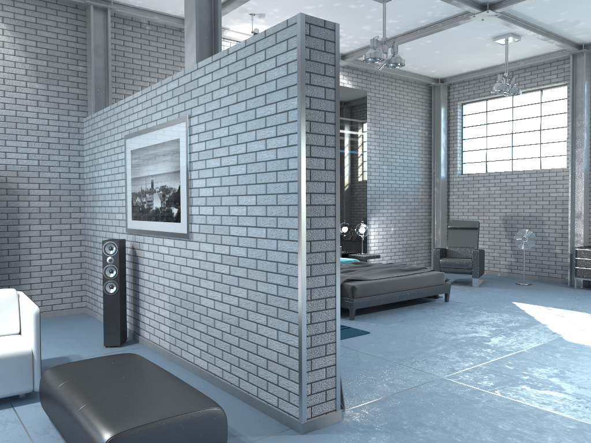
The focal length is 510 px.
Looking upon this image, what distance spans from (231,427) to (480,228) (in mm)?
8257

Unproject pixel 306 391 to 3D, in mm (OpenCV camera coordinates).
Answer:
(68, 1028, 3085)

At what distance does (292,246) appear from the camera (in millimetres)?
3107

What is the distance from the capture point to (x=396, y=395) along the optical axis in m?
3.69

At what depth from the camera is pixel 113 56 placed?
22.3ft

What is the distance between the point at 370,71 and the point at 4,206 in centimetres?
667

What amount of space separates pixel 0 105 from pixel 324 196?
477cm

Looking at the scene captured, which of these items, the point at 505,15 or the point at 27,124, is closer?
the point at 27,124

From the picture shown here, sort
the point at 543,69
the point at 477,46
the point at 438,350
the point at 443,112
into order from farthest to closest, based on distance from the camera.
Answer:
the point at 443,112
the point at 543,69
the point at 477,46
the point at 438,350

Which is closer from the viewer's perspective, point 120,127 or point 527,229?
point 120,127

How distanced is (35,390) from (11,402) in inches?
6.4

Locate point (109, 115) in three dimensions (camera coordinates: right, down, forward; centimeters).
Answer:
(-209, -119, 574)

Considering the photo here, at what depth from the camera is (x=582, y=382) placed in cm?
395

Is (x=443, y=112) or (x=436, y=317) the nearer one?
(x=436, y=317)

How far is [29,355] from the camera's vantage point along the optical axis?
3.59 metres

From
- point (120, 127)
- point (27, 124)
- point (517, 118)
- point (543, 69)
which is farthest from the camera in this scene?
point (517, 118)

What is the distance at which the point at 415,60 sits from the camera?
30.5 feet

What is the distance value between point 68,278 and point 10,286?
662 millimetres

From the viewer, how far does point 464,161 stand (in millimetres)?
10718

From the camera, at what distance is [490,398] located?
3.63 metres

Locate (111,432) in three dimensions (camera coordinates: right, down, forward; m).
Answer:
(-0.86, 0.98, 2.37)

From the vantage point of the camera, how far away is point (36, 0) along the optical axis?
244 inches

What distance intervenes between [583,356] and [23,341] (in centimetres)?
470
